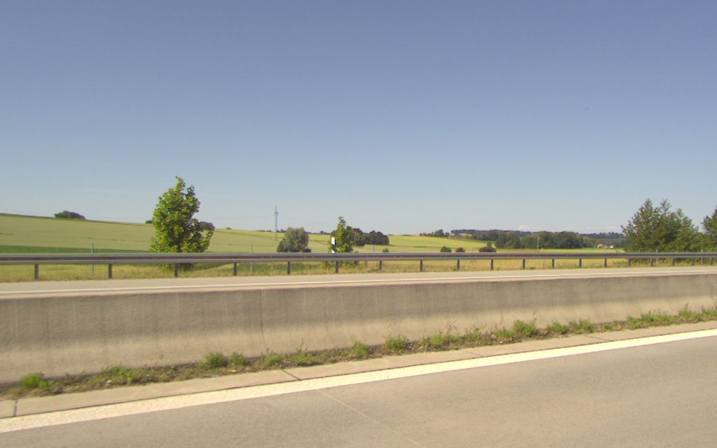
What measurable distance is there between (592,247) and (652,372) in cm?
2485

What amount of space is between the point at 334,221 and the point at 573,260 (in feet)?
40.2

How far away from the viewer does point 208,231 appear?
24.1 meters

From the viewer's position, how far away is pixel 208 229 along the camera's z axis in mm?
24116

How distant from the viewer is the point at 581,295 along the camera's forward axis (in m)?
9.58

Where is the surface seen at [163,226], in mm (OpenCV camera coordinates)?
(-7944, 90, 23110)

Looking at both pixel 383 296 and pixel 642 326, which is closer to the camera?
pixel 383 296

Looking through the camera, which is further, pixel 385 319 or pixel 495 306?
pixel 495 306

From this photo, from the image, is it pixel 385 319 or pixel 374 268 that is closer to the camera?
pixel 385 319

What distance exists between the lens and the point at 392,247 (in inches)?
899

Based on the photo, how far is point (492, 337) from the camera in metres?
7.86

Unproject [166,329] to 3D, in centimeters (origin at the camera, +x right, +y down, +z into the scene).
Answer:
(-201, 106, 593)

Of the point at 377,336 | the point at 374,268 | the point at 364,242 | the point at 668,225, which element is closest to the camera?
the point at 377,336

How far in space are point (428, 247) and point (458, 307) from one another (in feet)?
51.7

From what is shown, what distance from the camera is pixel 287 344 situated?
6.54 metres

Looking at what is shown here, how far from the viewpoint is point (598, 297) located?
32.3ft

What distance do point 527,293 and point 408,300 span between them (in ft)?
7.50

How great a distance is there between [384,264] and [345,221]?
7.05 metres

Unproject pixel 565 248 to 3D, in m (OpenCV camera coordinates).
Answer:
(10.10, 1.13, 28.45)

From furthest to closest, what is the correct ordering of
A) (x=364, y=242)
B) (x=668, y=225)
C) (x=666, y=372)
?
1. (x=668, y=225)
2. (x=364, y=242)
3. (x=666, y=372)

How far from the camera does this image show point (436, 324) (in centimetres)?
779

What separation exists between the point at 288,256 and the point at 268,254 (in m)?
0.77

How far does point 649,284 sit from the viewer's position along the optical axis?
10.7 metres
